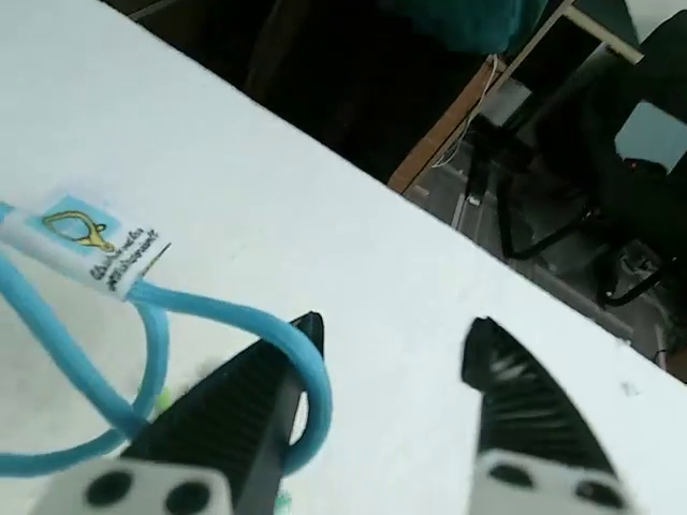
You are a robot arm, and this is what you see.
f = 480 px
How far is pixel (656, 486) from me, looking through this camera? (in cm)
38.1 cm
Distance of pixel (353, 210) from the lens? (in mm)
404 mm
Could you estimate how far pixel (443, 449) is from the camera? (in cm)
31.5 cm
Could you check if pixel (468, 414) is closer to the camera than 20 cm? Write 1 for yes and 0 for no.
0
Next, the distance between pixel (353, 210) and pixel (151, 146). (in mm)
160 mm
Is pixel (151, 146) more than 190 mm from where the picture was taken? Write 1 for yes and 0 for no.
1
